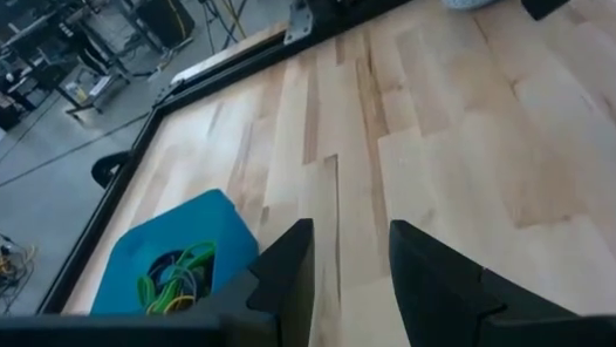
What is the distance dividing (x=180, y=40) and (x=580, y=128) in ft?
14.654

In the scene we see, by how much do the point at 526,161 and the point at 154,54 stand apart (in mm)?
4615

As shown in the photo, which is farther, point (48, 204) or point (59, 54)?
point (59, 54)

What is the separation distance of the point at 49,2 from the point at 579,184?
4.551m

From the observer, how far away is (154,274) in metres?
0.358

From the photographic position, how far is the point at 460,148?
1.063ft

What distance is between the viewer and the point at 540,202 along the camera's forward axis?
0.842 feet

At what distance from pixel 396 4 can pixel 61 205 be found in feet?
10.506

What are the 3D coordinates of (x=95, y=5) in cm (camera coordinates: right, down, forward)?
(-211.9, -167.7, 379.6)

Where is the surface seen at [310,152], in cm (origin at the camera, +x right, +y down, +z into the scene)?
(0.4, -2.3, 42.4)

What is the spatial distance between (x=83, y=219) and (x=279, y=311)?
3030 mm

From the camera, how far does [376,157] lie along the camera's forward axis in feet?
1.207

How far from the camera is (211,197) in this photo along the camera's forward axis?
0.342m

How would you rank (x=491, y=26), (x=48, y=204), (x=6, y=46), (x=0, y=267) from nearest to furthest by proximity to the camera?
(x=491, y=26) → (x=0, y=267) → (x=48, y=204) → (x=6, y=46)

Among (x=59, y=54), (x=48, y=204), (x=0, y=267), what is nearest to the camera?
(x=0, y=267)

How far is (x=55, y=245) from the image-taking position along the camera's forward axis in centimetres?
258.9

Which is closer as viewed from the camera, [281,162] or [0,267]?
[281,162]

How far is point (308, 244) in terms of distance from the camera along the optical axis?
89 millimetres

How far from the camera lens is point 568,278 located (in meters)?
0.218

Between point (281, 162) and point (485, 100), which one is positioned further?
point (281, 162)

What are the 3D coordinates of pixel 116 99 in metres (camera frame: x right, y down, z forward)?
(-2.083, -0.811, 4.164)

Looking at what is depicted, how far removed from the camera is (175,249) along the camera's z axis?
0.368 m

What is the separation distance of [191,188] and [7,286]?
2.795 m
